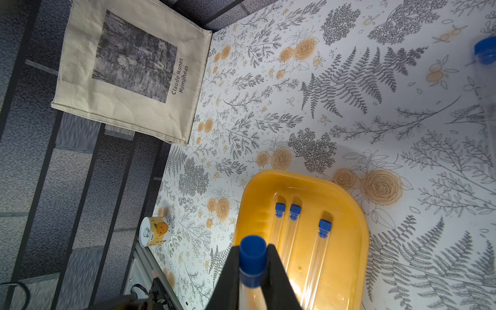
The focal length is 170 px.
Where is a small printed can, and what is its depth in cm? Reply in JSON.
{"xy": [155, 227], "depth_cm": 48.0}
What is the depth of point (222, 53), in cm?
50.8
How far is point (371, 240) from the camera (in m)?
0.207
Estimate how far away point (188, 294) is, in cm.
41.0
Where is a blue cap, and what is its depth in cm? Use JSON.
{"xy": [324, 224], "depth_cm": 22.7}
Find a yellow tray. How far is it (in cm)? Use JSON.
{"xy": [324, 201], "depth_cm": 24.5}
